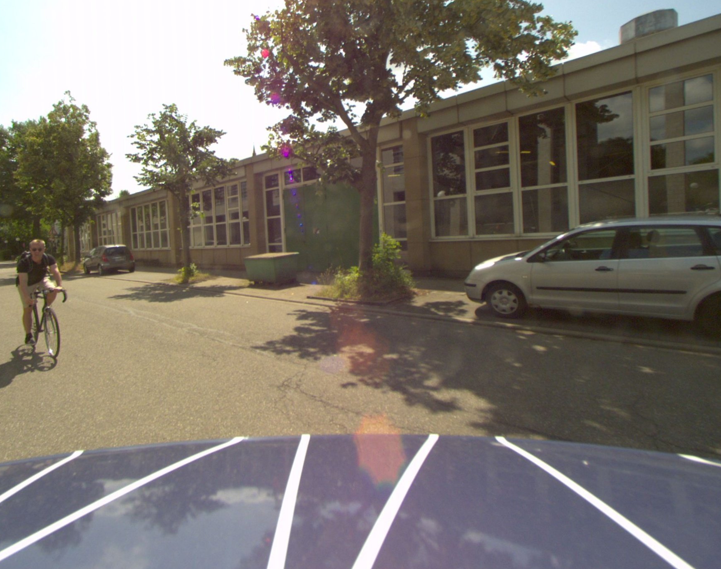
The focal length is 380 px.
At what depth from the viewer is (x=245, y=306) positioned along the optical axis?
9265 mm

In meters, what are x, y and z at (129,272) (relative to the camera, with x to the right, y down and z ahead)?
(-13.16, -0.60, 19.76)

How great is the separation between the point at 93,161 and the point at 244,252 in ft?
44.1

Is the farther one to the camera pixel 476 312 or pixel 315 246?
pixel 315 246

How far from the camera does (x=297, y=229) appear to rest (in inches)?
584

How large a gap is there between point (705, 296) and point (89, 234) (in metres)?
39.5

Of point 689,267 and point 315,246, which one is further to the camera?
point 315,246

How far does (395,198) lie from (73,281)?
20760mm

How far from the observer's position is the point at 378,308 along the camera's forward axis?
7.78 meters

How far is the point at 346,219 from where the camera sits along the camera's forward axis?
1329cm

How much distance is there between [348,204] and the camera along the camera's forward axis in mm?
13155

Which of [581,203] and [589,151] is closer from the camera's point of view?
[581,203]

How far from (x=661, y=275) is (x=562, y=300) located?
1.10 m

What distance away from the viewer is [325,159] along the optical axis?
9593 mm

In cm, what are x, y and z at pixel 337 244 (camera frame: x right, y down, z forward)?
(-95, -147, 1369)

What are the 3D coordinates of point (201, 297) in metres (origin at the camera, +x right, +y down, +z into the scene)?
(-4.68, 0.40, 10.52)

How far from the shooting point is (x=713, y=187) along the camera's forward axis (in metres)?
8.02

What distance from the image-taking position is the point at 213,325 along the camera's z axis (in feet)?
23.2

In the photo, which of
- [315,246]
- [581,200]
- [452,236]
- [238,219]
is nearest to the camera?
[581,200]

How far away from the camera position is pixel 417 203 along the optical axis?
11.1 metres

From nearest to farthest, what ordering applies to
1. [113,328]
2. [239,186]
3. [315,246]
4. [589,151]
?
[113,328] < [315,246] < [239,186] < [589,151]

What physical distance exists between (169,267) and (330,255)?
43.4 feet

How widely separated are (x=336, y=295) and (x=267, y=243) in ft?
26.7
